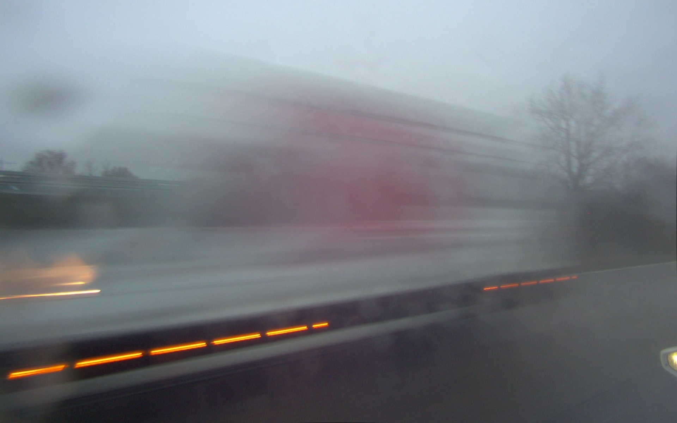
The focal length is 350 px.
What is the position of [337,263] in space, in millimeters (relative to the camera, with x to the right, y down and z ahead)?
(-30, 402, 2927)

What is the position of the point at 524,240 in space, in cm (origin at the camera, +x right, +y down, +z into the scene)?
(226, 31, 427)

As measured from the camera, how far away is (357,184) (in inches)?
155

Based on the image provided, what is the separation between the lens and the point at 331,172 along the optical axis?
9.92 feet

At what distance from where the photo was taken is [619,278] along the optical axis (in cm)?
854

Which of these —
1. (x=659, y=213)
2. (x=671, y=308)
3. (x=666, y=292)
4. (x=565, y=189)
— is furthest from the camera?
(x=659, y=213)

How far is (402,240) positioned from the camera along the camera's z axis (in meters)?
3.30

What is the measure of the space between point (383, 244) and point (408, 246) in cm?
30

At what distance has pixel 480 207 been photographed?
3.83m

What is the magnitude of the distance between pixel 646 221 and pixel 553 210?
25.4 metres

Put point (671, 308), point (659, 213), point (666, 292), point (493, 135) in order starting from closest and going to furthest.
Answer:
1. point (493, 135)
2. point (671, 308)
3. point (666, 292)
4. point (659, 213)

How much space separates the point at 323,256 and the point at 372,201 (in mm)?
749

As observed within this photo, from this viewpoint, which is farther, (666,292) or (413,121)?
(666,292)

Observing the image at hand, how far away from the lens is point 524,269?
4.26 metres

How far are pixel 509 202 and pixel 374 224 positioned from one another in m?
1.89

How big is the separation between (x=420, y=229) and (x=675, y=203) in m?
37.2

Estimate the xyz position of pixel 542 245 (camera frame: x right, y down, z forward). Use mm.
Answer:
(2584, 385, 4463)

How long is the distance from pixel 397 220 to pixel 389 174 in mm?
434

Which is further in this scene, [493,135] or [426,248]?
[493,135]

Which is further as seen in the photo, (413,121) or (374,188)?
(374,188)

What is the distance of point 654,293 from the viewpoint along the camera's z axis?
678 centimetres

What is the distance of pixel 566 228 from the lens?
4739 mm

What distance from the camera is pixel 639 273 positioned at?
372 inches
